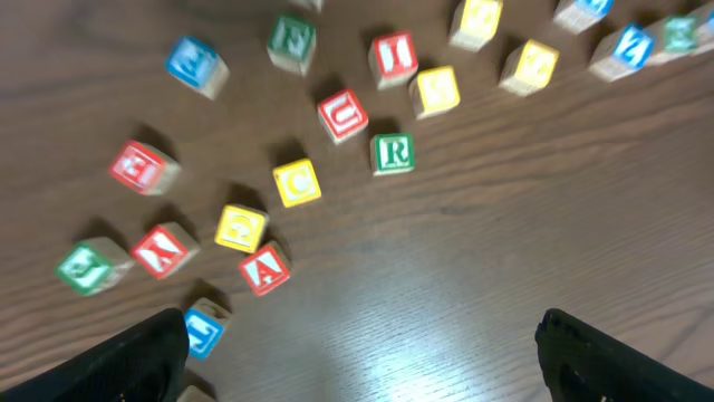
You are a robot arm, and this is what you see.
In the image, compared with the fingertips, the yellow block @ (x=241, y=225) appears higher.
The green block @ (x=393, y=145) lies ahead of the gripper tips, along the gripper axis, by 20.6 centimeters.
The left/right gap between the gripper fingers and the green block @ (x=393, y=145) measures 2.7 centimeters to the right.
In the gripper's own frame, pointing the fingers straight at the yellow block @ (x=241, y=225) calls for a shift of 8.9 centimeters to the left and 6.4 centimeters down.
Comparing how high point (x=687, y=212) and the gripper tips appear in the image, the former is higher.
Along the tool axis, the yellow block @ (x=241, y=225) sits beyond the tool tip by 16.7 centimeters.
